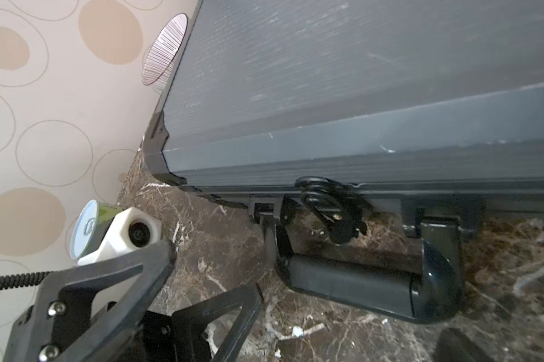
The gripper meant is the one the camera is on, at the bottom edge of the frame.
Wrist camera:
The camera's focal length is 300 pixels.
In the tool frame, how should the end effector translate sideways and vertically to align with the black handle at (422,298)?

The gripper should go 7.0 centimeters right and 4.0 centimeters down.

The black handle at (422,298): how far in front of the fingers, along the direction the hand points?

Around 5.5 centimeters to go.

